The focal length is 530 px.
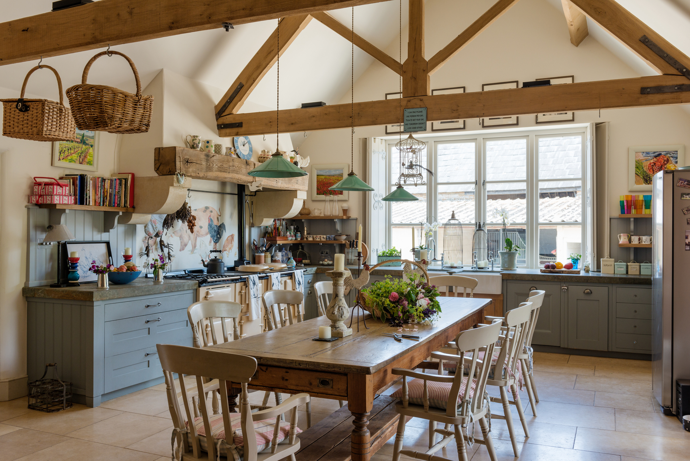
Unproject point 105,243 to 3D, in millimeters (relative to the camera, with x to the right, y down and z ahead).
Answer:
(-2348, 123, 5176)

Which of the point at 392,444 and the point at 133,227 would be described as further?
the point at 133,227

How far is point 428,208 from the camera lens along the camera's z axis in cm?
776

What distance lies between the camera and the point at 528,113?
16.9ft

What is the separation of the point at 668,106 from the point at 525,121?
1.61m

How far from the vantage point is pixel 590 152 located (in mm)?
6590

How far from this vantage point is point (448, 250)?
7.57m

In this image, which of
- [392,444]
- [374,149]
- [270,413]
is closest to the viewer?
[270,413]

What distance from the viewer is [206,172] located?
5.61 metres

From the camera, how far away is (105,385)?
4438 millimetres

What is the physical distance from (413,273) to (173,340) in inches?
98.3

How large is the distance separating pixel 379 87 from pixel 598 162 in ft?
10.4

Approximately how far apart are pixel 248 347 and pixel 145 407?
6.50 ft

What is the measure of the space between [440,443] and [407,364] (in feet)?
1.48

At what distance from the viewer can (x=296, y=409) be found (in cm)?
238

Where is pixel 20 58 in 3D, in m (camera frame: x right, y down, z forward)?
(-2.18, -1.15, 3.54)

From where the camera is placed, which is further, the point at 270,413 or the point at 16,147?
the point at 16,147

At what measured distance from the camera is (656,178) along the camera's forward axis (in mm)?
4457

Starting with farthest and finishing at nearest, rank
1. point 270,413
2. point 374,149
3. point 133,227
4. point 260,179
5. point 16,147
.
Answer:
point 374,149
point 260,179
point 133,227
point 16,147
point 270,413

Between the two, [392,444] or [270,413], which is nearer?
[270,413]

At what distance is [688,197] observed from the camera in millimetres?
4109

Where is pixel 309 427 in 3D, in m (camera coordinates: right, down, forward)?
(-0.25, 1.40, 3.75)

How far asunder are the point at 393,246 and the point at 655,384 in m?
4.17
